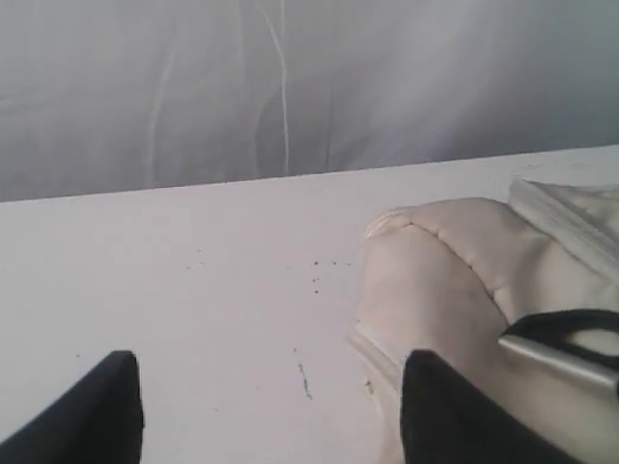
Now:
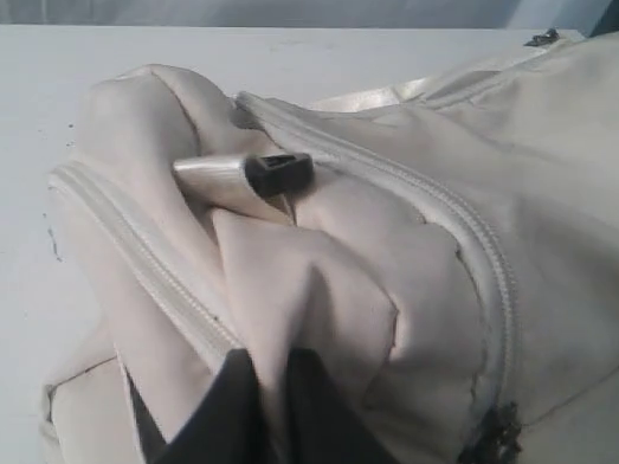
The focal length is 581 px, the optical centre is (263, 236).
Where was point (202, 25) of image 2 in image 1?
[434, 160]
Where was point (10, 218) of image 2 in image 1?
[265, 354]
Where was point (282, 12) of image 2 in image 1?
[519, 137]
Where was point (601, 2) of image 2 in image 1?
out of view
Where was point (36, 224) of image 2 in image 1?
[289, 360]
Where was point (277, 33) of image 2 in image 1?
[517, 158]
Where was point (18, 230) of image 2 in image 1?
[273, 366]
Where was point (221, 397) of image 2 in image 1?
on the gripper
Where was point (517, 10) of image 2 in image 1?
out of view
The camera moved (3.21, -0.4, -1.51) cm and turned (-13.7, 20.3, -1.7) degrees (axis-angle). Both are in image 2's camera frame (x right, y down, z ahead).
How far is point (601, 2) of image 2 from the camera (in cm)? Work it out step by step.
In image 1: out of view, so can't triangulate
Depth by eye ≈ 93.2 cm
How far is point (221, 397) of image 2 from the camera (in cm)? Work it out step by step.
In image 1: it moves with the camera, so can't triangulate
Depth by eye ≈ 9.5 cm
